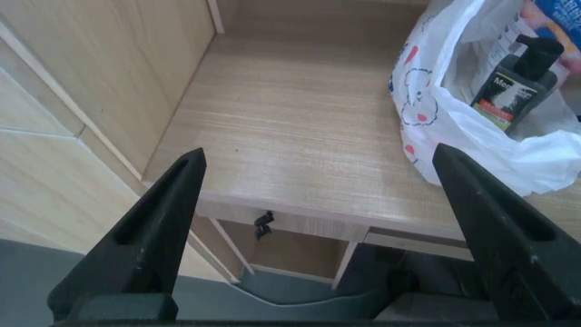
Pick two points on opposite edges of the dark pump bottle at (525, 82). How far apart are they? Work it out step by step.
True size ≈ 5.8 cm
Edges: (499, 63), (546, 97)
Size in pixels = √((546 − 499)² + (97 − 63)²) = 58 px
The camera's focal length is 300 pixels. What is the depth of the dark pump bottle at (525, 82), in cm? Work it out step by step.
Depth = focal length × true size ÷ size in pixels = 300 × 5.8 ÷ 58 = 30.0 cm
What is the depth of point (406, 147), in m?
0.336
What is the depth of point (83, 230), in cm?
56.5
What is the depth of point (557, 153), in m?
0.220
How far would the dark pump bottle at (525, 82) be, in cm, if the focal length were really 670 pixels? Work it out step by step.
Depth = focal length × true size ÷ size in pixels = 670 × 5.8 ÷ 58 = 67.0 cm
